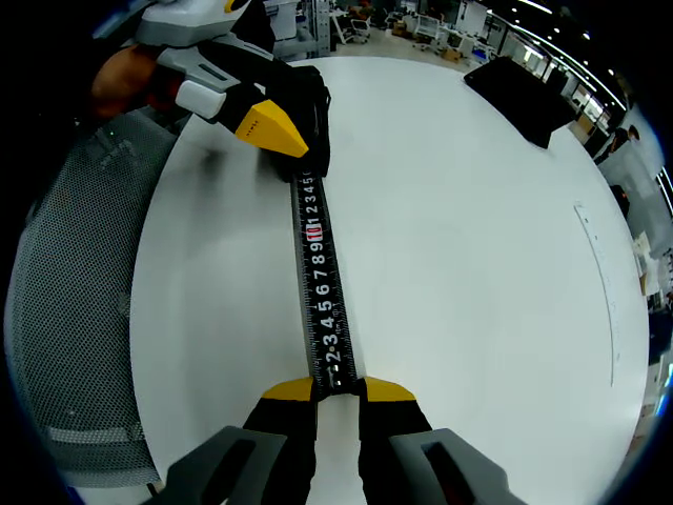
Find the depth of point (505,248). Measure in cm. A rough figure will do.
About 16 centimeters from the camera.
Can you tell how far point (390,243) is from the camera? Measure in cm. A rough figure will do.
Maybe 16 centimeters.
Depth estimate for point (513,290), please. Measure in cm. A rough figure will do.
Maybe 14 centimeters.
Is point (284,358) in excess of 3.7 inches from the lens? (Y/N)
Y.
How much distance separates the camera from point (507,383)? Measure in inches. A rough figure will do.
5 inches.
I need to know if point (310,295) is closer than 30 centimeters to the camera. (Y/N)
Y.
